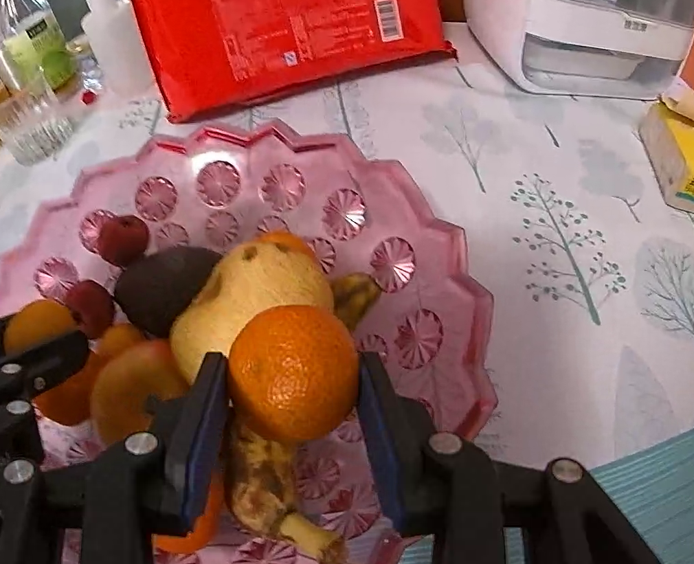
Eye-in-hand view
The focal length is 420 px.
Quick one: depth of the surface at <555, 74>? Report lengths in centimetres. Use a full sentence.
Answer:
The depth of the surface at <555, 74> is 34.4 cm.
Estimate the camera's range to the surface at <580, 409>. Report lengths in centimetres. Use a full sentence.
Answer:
In this image, the depth of the surface at <580, 409> is roughly 21.5 cm.
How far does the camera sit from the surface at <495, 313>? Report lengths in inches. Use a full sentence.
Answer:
The surface at <495, 313> sits 9.8 in from the camera.
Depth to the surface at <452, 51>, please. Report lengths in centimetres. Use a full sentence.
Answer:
The surface at <452, 51> is at a depth of 38.8 cm.
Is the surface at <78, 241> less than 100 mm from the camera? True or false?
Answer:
False
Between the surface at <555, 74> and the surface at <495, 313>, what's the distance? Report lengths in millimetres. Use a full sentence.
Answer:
The 3D distance between the surface at <555, 74> and the surface at <495, 313> comes to 268 mm.
